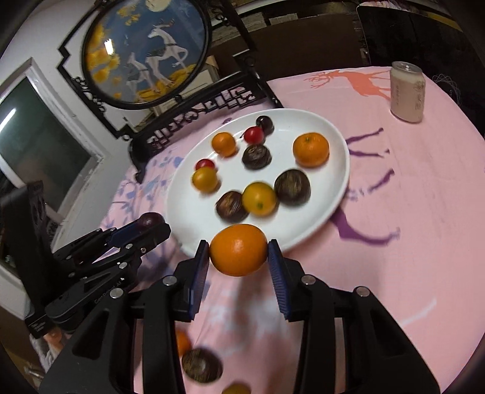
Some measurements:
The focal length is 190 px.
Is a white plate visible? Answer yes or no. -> Yes
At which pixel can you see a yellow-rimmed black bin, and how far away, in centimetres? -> Can't see any yellow-rimmed black bin
